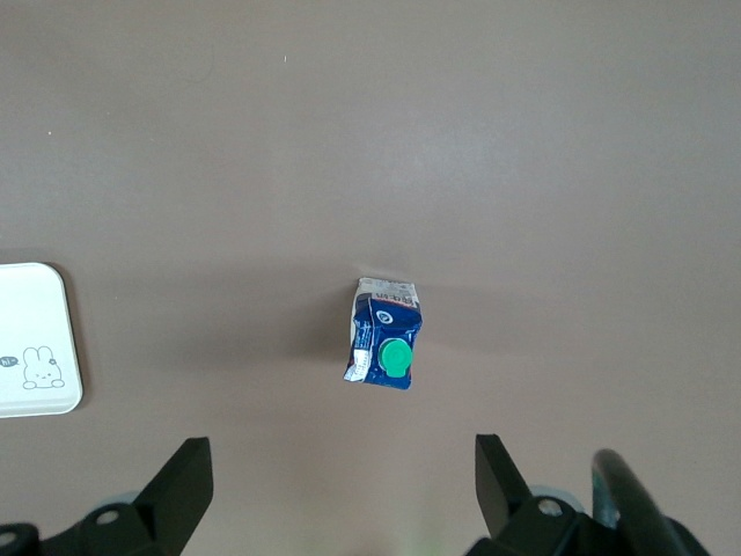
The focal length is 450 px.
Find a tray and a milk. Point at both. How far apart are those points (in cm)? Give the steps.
Tray: at (36, 336), depth ≈ 62.5 cm
Milk: at (384, 336), depth ≈ 42.4 cm
Difference across the image ≈ 48.7 cm
Depth difference = 62.5 − 42.4 = 20.1 cm
Distance = √(difference across the image² + depth difference²) = √(48.7² + 20.1²) = 52.7 cm
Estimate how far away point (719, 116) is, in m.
0.58
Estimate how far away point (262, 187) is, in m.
0.60
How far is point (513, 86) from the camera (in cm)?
57.3
